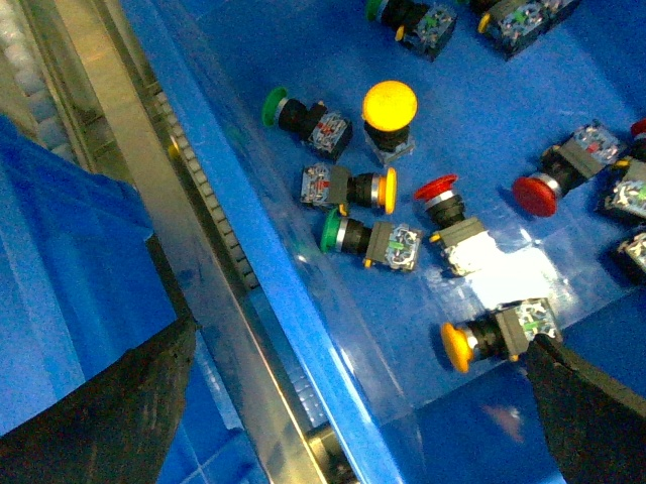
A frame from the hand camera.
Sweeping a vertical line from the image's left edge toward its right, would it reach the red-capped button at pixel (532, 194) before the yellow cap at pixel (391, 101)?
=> no
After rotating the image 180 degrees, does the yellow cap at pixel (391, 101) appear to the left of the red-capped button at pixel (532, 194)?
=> no
